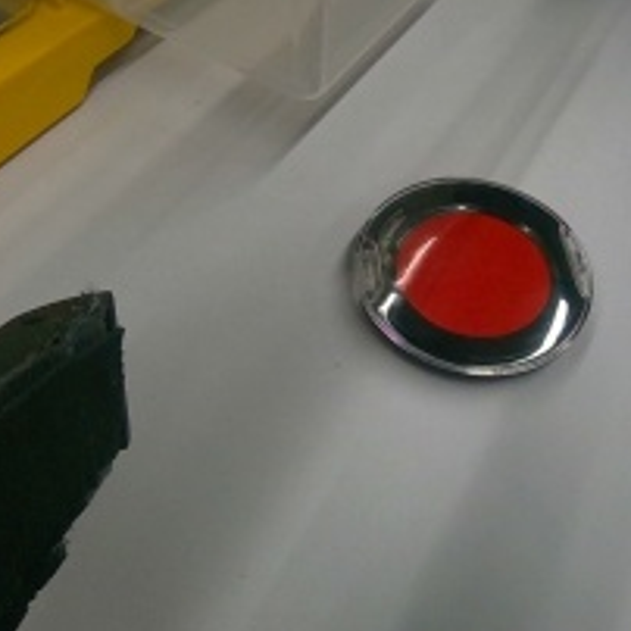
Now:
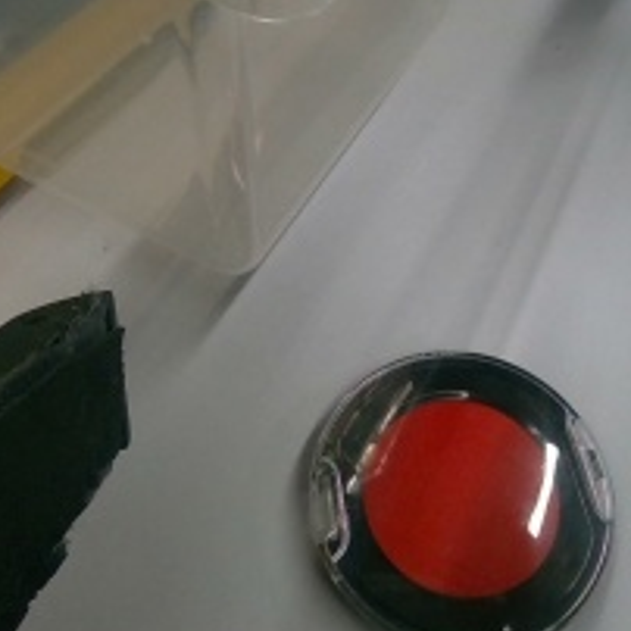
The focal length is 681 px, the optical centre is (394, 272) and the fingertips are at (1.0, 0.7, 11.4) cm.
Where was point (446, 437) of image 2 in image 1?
[465, 236]
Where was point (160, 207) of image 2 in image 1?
[260, 60]
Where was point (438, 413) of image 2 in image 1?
[460, 221]
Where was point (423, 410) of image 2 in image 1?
[448, 217]
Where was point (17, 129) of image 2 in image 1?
out of view
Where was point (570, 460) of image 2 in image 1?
[560, 257]
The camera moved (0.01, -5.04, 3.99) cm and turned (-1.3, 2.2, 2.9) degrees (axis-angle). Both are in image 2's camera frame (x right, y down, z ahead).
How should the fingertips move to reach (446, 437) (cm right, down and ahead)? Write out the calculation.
Same point in image 1: (465, 236)
Lens distortion: small
With the camera's turn undone = (465, 236) rotated by (1.3, -2.2, -2.9) degrees = (436, 218)
Parallax in y = 218 - 437 = -219 px
Pixels from centre = 218 - 272 = -54 px
Depth = (focal length * move down - pixels from centre * move ahead) / parallax = (681 * (-5.04) - (-54) * 3.99) / (-219) = (-3432.24 - (-215.46)) / (-219) = -3216.78 / (-219) = 14.7 cm
Right of the camera = (x - centre x) * depth / focal length = (446 - 394) * 14.7 / 681 = 1.1 cm
Down from the camera = (y - centre y) * depth / focal length = (437 - 272) * 14.7 / 681 = 3.6 cm
Offset = (right, down, depth) - fingertips = (1.1, 3.6, 14.7) - (1.0, 0.7, 11.4) = (0.1, 2.9, 3.3) cm
If I closed now, would that point be between the fingertips? no
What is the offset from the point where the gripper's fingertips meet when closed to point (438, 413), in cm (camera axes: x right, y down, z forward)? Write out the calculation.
Same point in image 1: (460, 221)
Lens distortion: small
With the camera's turn undone = (460, 221) rotated by (1.3, -2.2, -2.9) degrees = (431, 203)
Parallax in y = 203 - 413 = -210 px
Pixels from centre = 203 - 272 = -69 px
Depth = (focal length * move down - pixels from centre * move ahead) / parallax = (681 * (-5.04) - (-69) * 3.99) / (-210) = (-3432.24 - (-275.31)) / (-210) = -3156.93 / (-210) = 15.0 cm
Right of the camera = (x - centre x) * depth / focal length = (438 - 394) * 15.0 / 681 = 1.0 cm
Down from the camera = (y - centre y) * depth / focal length = (413 - 272) * 15.0 / 681 = 3.1 cm
Offset = (right, down, depth) - fingertips = (1.0, 3.1, 15.0) - (1.0, 0.7, 11.4) = (0.0, 2.4, 3.6) cm
If I closed now, would that point be between the fingertips? no
